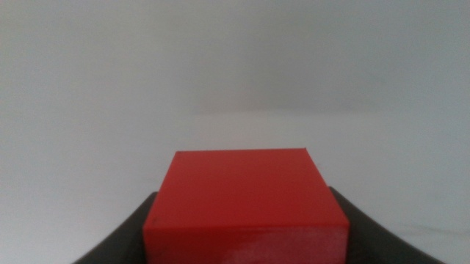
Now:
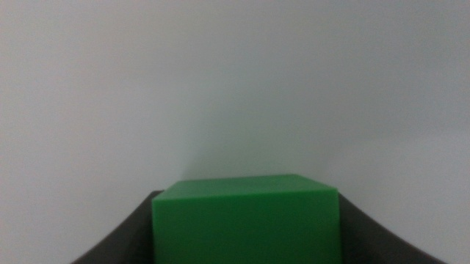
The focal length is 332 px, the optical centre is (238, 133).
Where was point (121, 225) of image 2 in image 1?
on the gripper
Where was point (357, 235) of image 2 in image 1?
on the gripper
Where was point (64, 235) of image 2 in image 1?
out of view
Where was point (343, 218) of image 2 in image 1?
on the gripper
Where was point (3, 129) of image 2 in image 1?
out of view
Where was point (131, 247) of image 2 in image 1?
on the gripper
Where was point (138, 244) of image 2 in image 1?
on the gripper
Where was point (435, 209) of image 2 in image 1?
out of view
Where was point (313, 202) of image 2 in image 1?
moved
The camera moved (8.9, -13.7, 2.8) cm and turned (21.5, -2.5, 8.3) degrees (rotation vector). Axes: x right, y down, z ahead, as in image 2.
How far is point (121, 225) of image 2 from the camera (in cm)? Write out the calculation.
In image 1: it moves with the camera, so can't triangulate
Estimated depth ≈ 9.4 cm
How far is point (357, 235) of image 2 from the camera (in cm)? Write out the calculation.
In image 1: it moves with the camera, so can't triangulate
Estimated depth ≈ 8.5 cm
